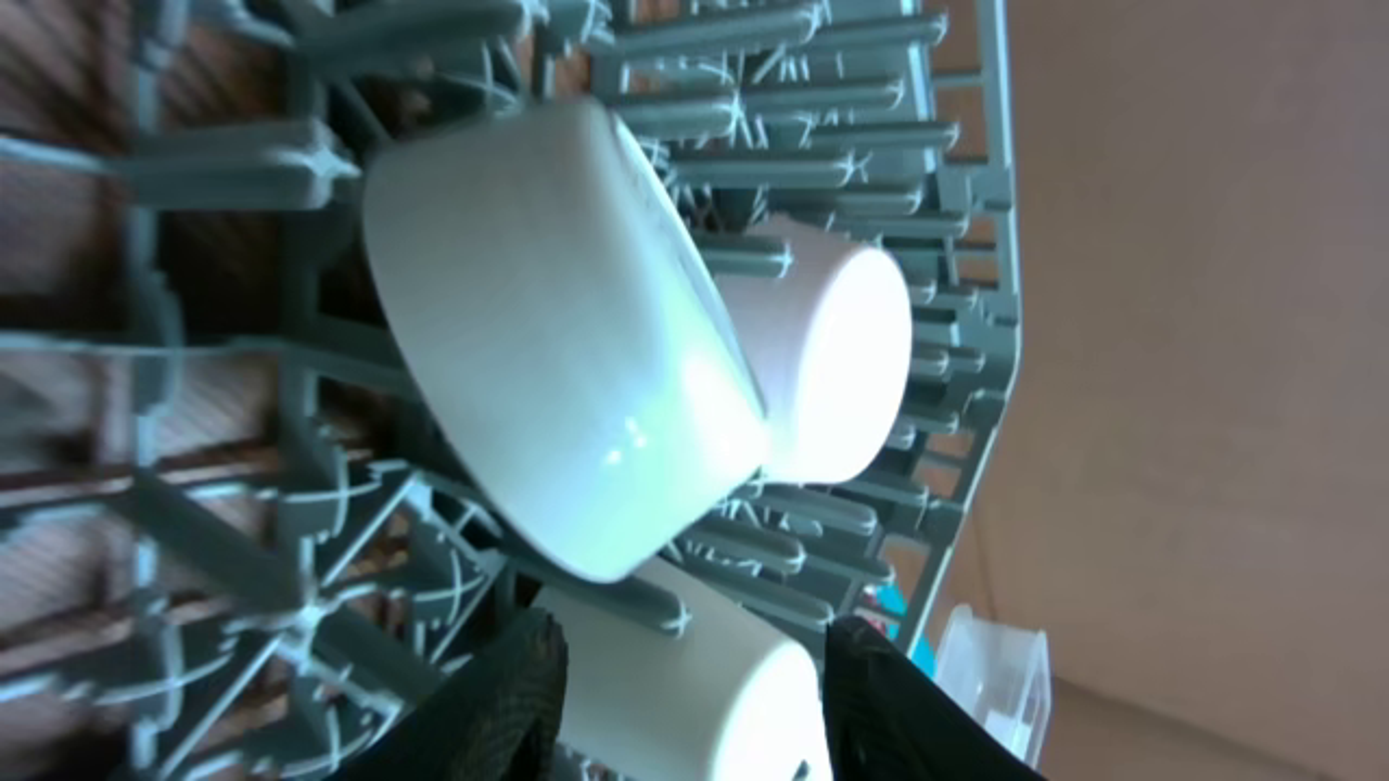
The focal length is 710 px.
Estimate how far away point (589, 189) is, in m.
0.14
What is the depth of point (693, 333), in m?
0.16
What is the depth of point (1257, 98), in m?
0.39
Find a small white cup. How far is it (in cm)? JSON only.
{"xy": [821, 322], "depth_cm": 25.5}
